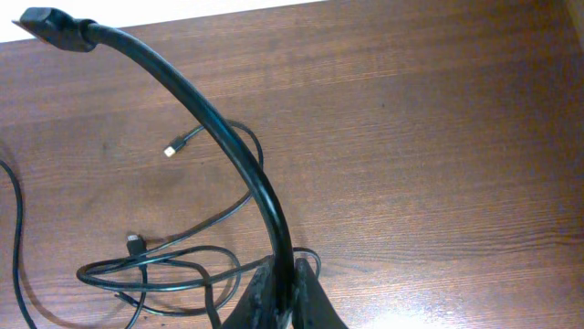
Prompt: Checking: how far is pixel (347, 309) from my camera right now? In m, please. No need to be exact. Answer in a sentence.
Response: The distance between the lens and pixel (347, 309) is 0.38m.

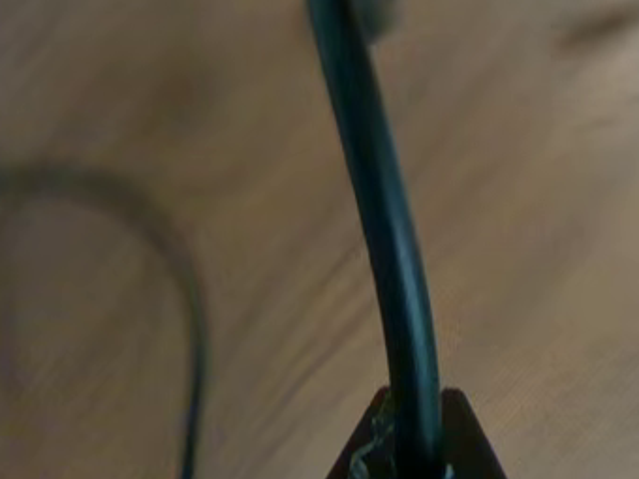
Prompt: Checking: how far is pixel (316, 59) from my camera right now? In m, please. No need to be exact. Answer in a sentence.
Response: The distance between the lens and pixel (316, 59) is 0.26m.

